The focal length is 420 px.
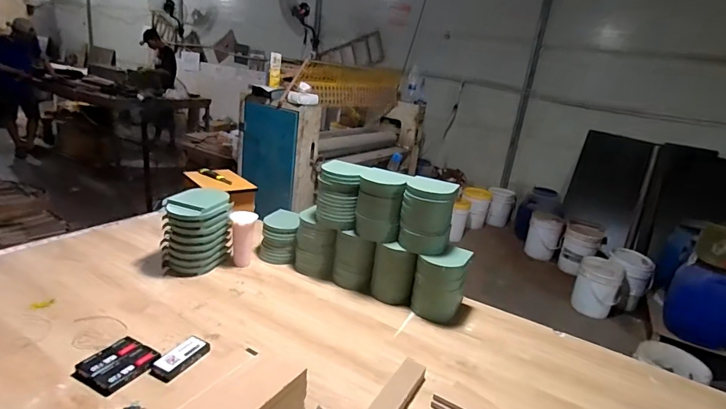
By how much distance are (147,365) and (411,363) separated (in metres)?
0.608

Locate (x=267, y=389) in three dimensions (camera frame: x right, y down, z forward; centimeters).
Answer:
(-17.6, 34.0, 76.5)

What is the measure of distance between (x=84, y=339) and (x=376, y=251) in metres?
0.801

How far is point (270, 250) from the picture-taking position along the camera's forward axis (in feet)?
4.843

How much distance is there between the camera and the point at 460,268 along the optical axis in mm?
1218

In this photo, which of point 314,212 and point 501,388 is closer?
point 501,388

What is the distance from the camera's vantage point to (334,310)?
1.242 m

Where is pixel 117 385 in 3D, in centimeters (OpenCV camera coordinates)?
(-51.2, 37.7, 86.7)

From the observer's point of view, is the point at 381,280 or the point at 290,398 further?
the point at 381,280

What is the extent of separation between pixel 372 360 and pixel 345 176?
562 millimetres

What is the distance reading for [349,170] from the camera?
1.327m

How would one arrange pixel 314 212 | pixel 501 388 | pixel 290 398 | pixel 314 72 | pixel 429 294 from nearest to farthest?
1. pixel 290 398
2. pixel 501 388
3. pixel 429 294
4. pixel 314 212
5. pixel 314 72

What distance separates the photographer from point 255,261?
146.1 centimetres

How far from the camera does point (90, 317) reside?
1.055 m

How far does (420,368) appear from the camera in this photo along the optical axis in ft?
3.325

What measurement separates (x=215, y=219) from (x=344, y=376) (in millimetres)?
641

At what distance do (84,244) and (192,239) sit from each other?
0.400 m

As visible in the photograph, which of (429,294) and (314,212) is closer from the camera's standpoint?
(429,294)

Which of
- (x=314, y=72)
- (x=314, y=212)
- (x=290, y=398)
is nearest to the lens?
(x=290, y=398)

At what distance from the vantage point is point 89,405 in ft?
2.681

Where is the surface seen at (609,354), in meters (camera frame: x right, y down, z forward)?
(0.739, 0.449, 1.247)

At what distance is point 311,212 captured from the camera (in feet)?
4.602

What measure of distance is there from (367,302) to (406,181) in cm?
40.4
